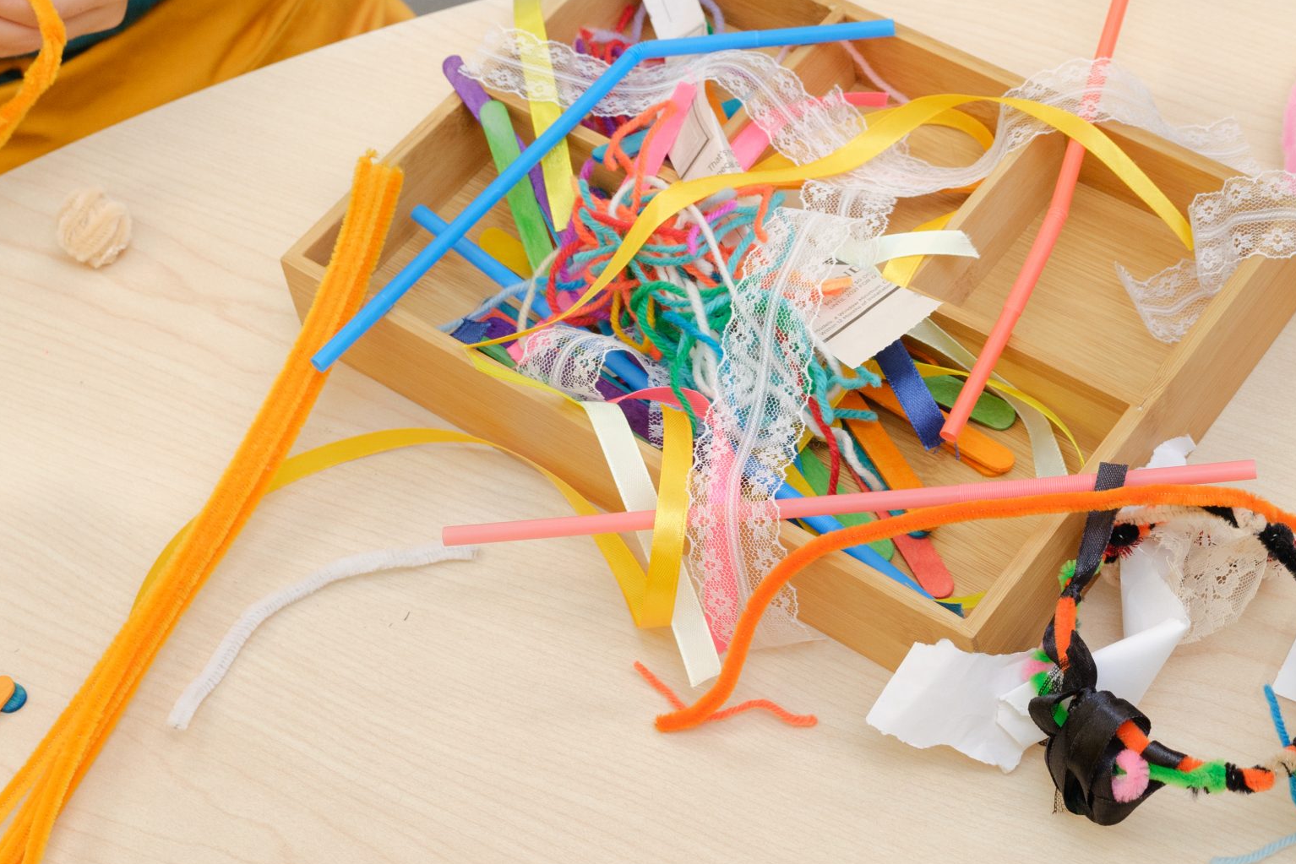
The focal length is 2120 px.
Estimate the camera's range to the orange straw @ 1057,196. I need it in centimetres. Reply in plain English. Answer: Roughly 68.6 centimeters.
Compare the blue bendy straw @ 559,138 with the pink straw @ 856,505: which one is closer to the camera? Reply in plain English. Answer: The nearer one is the pink straw.
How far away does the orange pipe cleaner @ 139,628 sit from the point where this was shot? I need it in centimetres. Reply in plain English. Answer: The camera is 63.8 centimeters from the orange pipe cleaner @ 139,628.
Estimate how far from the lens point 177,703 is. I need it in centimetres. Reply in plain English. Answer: Depth: 63.8 centimeters.
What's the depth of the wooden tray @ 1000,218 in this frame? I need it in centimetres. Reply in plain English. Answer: I'd estimate 68.3 centimeters.
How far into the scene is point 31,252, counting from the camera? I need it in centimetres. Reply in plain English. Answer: 75.2 centimeters from the camera.
